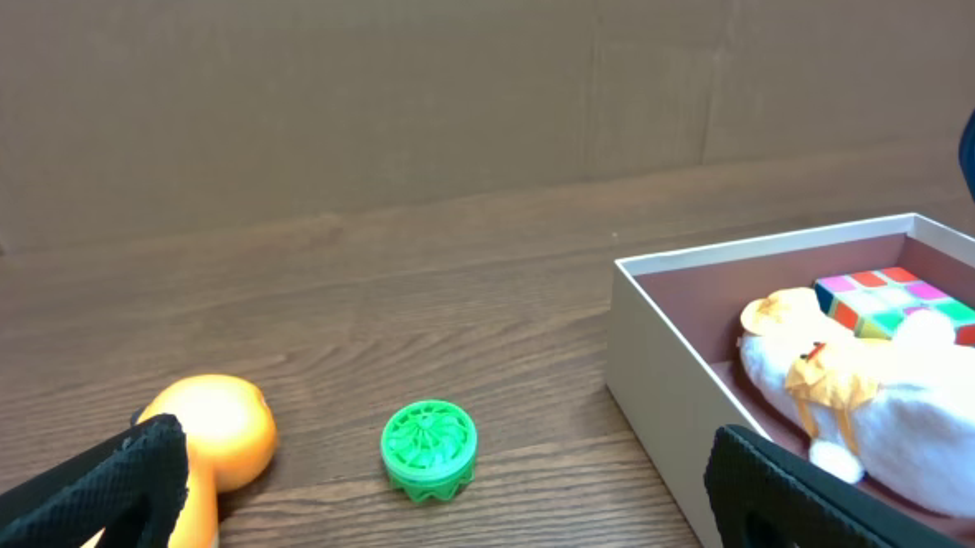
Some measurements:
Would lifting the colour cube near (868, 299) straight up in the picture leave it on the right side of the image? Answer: yes
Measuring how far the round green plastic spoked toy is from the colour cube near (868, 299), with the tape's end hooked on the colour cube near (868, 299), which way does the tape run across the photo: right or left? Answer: left
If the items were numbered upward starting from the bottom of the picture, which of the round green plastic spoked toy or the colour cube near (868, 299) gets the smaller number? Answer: the round green plastic spoked toy
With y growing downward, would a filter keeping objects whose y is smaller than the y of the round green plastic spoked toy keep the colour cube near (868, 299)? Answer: yes
